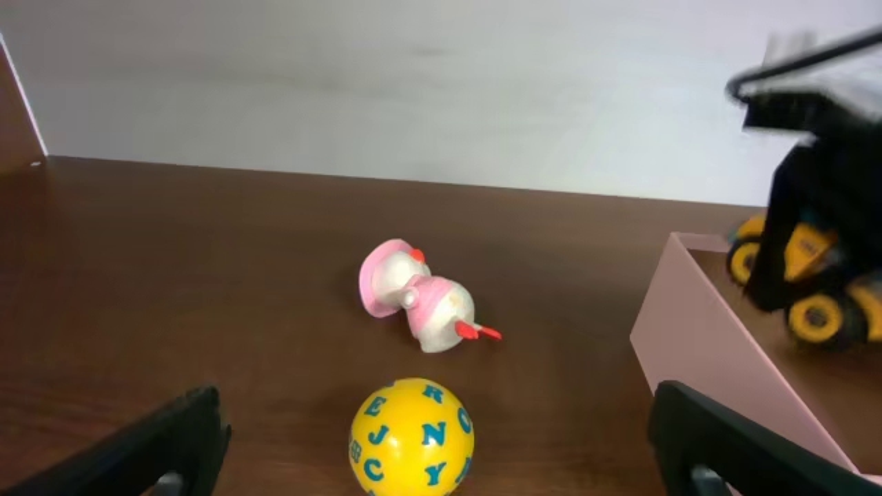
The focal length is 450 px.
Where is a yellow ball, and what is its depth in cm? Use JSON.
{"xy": [411, 434], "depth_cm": 22.3}
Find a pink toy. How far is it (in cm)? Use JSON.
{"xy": [400, 284], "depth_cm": 35.0}
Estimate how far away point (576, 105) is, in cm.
56.7
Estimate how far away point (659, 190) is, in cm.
62.5
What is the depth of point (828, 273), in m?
0.215
